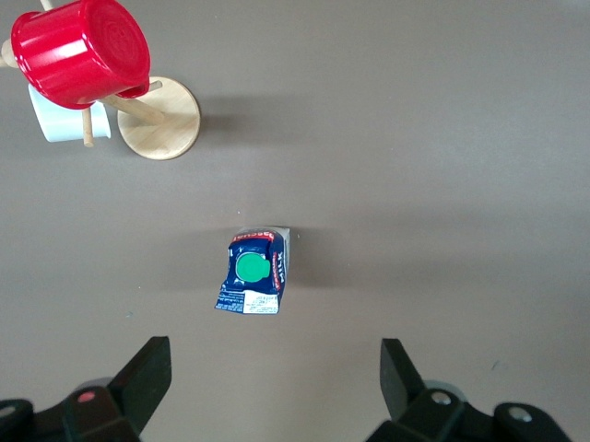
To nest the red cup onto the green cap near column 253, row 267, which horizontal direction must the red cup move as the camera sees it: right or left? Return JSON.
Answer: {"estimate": "right"}
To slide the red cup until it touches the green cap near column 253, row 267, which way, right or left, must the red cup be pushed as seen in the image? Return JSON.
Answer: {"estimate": "right"}
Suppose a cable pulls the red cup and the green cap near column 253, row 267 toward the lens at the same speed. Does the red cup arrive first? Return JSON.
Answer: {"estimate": "yes"}
